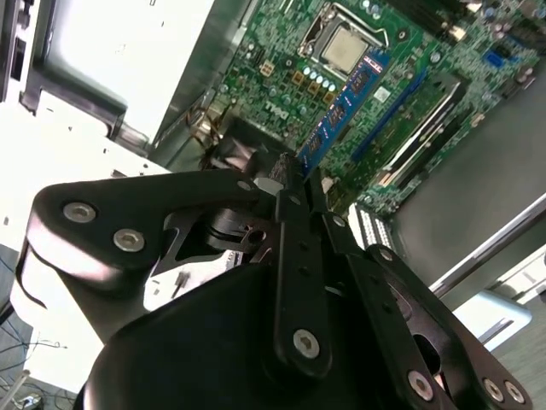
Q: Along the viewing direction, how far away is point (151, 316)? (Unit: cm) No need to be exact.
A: 6 centimetres
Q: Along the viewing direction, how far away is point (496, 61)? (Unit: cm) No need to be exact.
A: 31 centimetres
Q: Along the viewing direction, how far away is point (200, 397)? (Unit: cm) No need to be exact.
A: 6 centimetres
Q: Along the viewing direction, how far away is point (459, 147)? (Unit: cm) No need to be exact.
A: 35 centimetres
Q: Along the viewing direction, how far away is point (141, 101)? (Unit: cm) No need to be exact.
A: 22 centimetres
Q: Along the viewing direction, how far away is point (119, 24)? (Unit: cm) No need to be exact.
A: 19 centimetres
